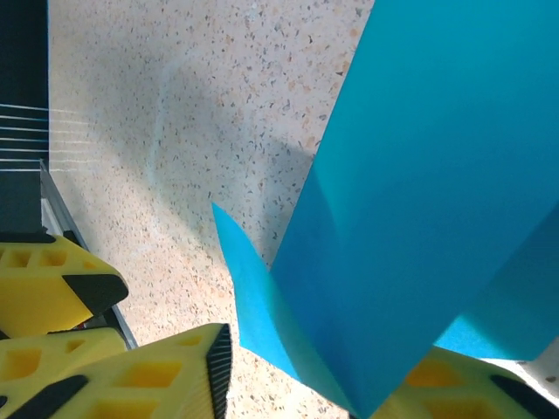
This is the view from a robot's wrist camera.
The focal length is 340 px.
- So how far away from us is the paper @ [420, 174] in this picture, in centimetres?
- 10.1 cm
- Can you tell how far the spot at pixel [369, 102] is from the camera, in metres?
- 0.115 m
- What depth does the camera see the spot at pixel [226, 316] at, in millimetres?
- 198 mm
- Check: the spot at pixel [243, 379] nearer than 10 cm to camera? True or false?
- False
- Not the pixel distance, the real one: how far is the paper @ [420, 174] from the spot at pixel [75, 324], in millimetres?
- 163 mm
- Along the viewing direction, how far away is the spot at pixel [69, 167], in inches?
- 17.8 in
